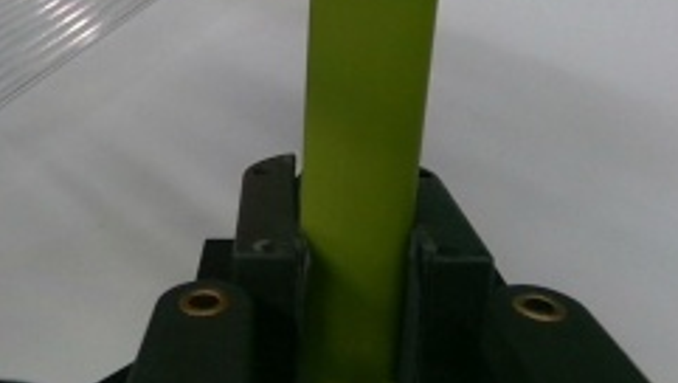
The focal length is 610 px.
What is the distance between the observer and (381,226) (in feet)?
0.263

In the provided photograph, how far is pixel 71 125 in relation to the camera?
25.2 cm

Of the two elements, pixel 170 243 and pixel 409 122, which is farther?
pixel 170 243

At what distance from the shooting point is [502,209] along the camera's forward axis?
0.207 meters

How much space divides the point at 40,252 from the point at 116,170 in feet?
0.139

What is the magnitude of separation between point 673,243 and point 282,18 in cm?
18.5

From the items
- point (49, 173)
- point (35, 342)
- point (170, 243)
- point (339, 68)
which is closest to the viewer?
point (339, 68)

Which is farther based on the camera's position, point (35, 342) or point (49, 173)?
point (49, 173)

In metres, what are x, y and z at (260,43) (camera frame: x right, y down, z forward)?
(-0.037, -0.068, 0.277)

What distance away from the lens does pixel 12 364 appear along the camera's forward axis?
18.4cm

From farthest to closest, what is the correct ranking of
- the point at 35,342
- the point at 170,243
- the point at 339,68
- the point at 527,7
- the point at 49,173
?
the point at 527,7 → the point at 49,173 → the point at 170,243 → the point at 35,342 → the point at 339,68

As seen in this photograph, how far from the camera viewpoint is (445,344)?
0.256 feet

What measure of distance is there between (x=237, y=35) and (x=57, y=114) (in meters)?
0.089

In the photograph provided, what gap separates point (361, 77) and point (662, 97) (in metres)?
0.197

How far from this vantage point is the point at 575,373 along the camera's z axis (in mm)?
61

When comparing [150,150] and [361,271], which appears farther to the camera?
[150,150]

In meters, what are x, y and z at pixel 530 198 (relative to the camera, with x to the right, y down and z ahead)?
(0.062, 0.002, 0.209)

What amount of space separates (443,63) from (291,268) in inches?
7.79

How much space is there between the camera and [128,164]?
0.234m

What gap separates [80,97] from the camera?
0.263 meters

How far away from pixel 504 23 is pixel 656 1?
0.208 ft

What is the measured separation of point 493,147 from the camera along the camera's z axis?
0.224 meters

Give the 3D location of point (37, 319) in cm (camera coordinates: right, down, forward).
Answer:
(-9.9, 4.2, 19.3)
